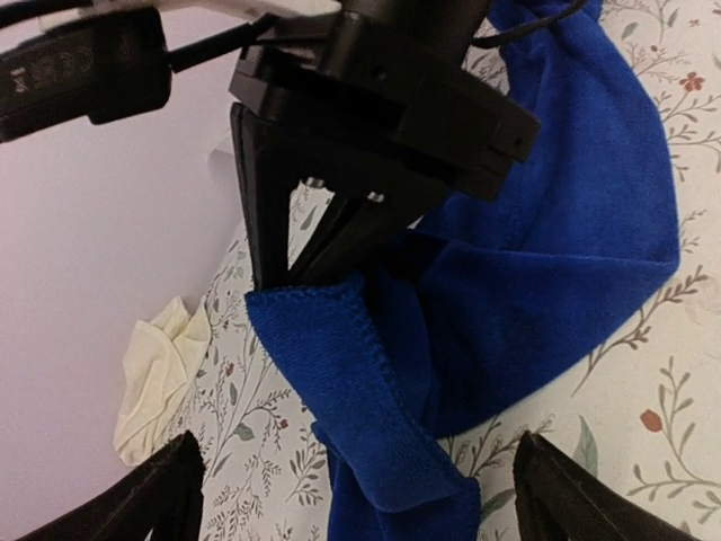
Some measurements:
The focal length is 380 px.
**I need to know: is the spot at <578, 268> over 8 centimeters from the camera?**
yes

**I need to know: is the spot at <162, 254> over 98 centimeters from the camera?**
no

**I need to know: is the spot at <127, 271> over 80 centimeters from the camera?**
no

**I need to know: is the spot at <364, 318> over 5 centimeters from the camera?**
yes

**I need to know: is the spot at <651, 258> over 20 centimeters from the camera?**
no

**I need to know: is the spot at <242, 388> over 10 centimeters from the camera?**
yes

